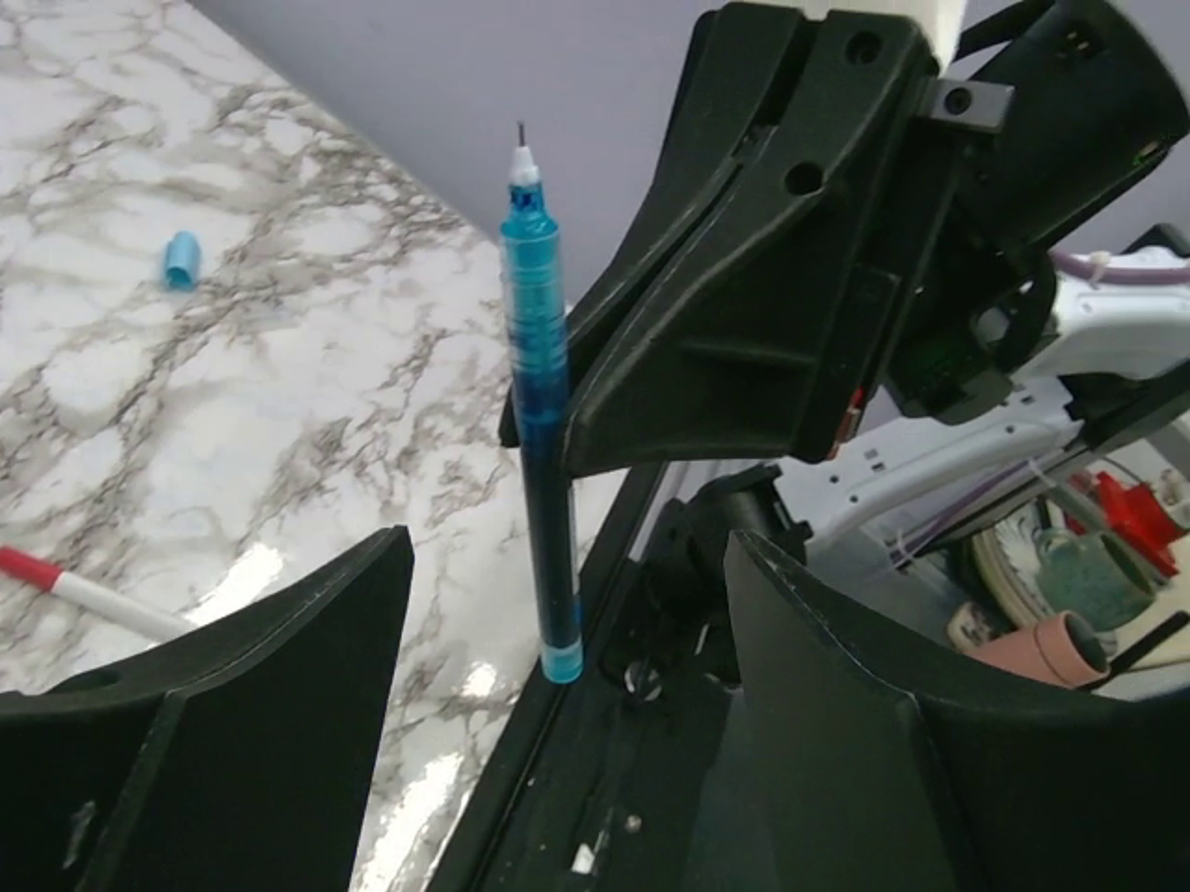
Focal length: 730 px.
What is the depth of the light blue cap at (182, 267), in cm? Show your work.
Actual size ≈ 4.1 cm
Edges: (182, 231), (182, 288)
Apparent size = 288 − 231 = 57 px
Distance = focal length × actual size ÷ apparent size = 730 × 4.1 ÷ 57 = 52.5 cm
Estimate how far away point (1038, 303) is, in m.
0.292
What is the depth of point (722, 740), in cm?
54.9
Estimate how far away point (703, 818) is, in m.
0.503
